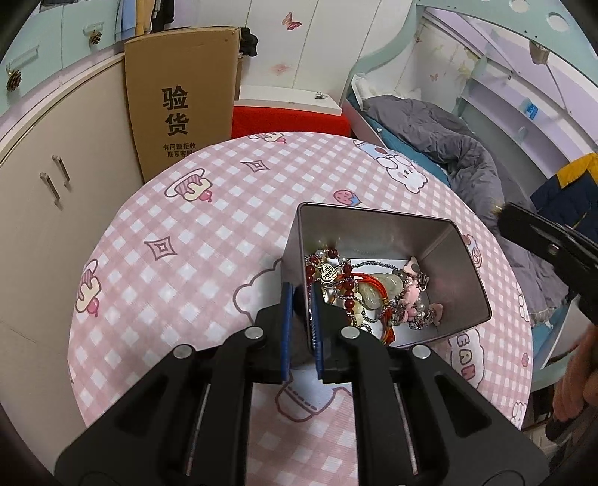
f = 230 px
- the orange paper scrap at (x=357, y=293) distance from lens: Orange paper scrap not found
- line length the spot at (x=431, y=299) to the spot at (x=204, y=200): 24.2 centimetres
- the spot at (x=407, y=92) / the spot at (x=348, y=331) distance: 200.4 centimetres
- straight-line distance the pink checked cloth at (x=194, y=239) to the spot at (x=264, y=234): 6.2 centimetres
